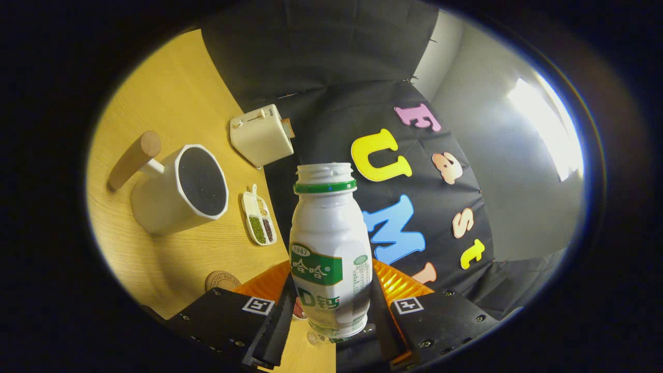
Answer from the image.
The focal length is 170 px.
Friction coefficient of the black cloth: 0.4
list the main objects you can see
bottle, white pot with wooden handle, toaster, divided dish, colorful letters
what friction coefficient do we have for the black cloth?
The black cloth's friction coefficient is 0.4.
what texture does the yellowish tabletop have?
wood grain
Relative to the camera, is point [423, 101] nearer than the cream toaster at [261, 135]? Answer yes or no.
No
Depth-wise, the round brown coaster at [222, 282] or the white plastic bottle at [330, 248]: which comes first?
The white plastic bottle
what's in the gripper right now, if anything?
a white bottle with green label
